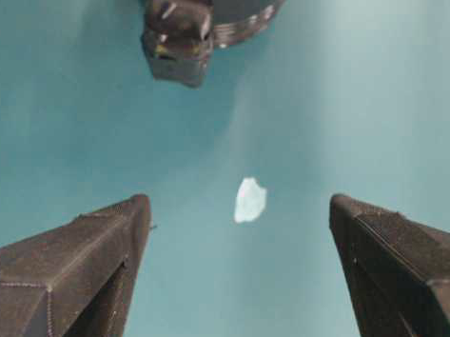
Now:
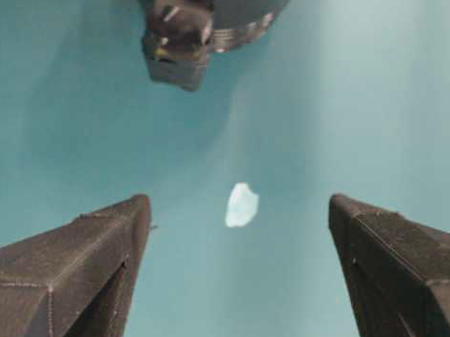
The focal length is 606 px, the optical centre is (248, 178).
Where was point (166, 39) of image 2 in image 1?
[164, 36]
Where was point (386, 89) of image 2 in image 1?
[391, 79]
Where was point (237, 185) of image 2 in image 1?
[245, 179]
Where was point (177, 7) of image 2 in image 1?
[174, 3]
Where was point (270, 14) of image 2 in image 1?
[271, 7]
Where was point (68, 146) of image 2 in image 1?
[72, 147]
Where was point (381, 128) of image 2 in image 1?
[387, 120]
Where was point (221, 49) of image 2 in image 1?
[223, 45]
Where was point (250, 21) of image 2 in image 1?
[251, 14]
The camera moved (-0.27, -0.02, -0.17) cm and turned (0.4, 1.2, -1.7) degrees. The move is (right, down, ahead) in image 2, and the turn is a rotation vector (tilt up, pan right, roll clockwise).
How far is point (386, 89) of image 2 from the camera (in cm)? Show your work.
Match in image 1: (391, 79)
Lens distortion: small
With the camera's turn undone = (391, 79) rotated by (-0.4, -1.2, 1.7) degrees = (380, 88)
Shift in x = 380 - 386 = -6 px, too small to triangulate
Estimated depth ~ 26.5 cm
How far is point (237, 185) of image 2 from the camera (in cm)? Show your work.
Match in image 1: (245, 179)
Lens distortion: small
With the camera's turn undone = (245, 179) rotated by (-0.4, -1.2, 1.7) degrees = (232, 183)
Shift in x = 232 - 237 = -5 px, too small to triangulate
Estimated depth ~ 25.3 cm
